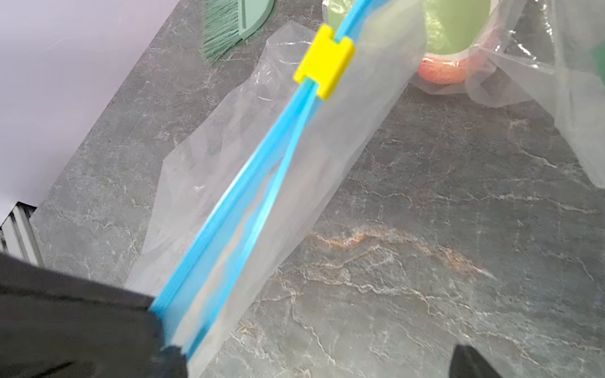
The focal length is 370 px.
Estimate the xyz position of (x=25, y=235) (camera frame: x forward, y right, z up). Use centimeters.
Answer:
(57.2, -41.0, -6.2)

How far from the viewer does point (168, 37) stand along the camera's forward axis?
58.0 centimetres

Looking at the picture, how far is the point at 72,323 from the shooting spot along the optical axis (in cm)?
9.2

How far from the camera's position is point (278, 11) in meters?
0.454

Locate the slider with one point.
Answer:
[324, 60]

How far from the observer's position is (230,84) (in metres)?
0.451

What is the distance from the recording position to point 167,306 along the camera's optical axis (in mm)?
112

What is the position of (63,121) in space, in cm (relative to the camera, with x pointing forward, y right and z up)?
(60.3, -38.2, 10.3)

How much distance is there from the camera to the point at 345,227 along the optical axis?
301 mm

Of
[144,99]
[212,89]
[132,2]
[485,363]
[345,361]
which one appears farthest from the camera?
[132,2]

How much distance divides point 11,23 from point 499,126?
0.631 meters

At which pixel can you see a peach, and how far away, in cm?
(448, 70), 25.4 cm

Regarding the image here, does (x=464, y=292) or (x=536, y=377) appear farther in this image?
(x=464, y=292)

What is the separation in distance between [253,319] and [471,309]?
17.0 centimetres

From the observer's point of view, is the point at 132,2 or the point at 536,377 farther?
the point at 132,2

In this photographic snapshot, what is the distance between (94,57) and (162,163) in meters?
0.264

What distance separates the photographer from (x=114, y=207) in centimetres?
48.6

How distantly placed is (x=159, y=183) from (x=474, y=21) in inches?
14.64

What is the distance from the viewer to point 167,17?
0.632 metres
